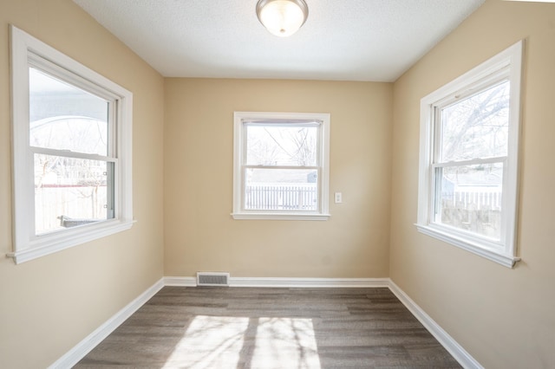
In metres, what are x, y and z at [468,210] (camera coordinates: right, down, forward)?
(1.51, 0.20, 1.83)

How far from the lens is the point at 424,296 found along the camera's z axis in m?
2.22

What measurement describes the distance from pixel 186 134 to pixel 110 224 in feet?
4.33

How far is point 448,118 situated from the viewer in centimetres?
210

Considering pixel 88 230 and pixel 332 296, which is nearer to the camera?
pixel 88 230

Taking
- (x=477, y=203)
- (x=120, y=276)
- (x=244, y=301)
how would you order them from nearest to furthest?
(x=477, y=203), (x=120, y=276), (x=244, y=301)

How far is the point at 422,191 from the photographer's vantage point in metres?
2.29

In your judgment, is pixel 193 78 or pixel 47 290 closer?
pixel 47 290

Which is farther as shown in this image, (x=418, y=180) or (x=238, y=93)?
(x=238, y=93)

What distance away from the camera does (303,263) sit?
2.92 m

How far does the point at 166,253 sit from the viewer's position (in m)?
2.93

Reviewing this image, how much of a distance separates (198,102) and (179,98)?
0.23 metres

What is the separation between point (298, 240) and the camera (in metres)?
2.92

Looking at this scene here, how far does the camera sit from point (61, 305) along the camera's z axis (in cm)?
160

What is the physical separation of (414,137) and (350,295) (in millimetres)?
1915

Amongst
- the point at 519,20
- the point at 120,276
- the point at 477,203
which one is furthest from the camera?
the point at 120,276

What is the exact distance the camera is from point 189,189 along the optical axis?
9.50 ft

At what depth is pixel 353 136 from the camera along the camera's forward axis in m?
2.89

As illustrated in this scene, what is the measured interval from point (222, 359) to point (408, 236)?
215 cm

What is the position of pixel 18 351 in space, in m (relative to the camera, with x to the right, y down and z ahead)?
(-1.49, 0.96, 1.34)

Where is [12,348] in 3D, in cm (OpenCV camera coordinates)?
(-149, 93, 131)

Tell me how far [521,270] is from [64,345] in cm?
299

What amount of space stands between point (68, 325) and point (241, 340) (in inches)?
49.9
